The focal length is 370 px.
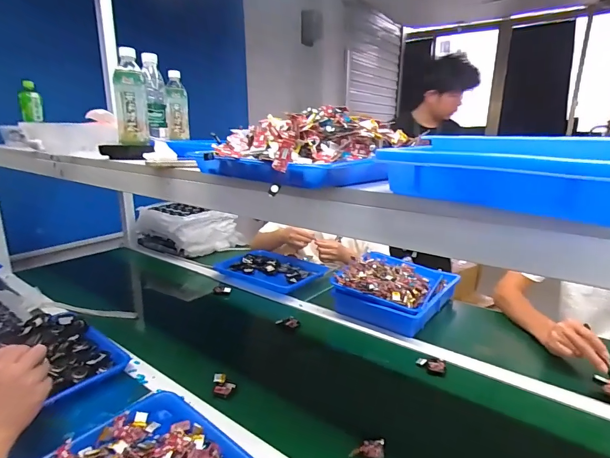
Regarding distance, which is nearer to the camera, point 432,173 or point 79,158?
point 432,173

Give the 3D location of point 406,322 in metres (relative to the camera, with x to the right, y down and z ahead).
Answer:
(0.239, 0.219, 0.865)

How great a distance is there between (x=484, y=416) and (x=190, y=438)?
0.939 metres

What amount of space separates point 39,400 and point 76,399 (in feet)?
0.489

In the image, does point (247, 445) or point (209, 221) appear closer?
point (247, 445)

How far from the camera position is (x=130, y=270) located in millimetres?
1476

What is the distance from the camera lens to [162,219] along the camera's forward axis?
4.359ft

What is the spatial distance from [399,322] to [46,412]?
707 millimetres

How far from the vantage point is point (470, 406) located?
1134 mm

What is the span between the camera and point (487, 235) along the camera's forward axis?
366 mm

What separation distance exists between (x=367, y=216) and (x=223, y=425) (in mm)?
530

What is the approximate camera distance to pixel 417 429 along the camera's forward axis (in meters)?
1.149

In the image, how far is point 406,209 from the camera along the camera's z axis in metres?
0.388

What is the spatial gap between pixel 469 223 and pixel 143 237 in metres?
1.346

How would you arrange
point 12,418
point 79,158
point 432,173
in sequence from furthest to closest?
1. point 79,158
2. point 12,418
3. point 432,173

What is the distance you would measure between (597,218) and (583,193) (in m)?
0.019

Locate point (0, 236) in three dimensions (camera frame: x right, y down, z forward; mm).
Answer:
(-904, 21, 1094)

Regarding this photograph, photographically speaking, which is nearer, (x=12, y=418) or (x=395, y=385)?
(x=12, y=418)

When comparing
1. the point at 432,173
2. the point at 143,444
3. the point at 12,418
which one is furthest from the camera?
the point at 143,444

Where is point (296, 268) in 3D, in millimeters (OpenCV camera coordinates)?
(-29, 129, 1215)

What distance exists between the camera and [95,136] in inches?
32.41

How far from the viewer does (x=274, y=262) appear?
122.7 cm

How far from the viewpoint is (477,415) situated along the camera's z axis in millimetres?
1122
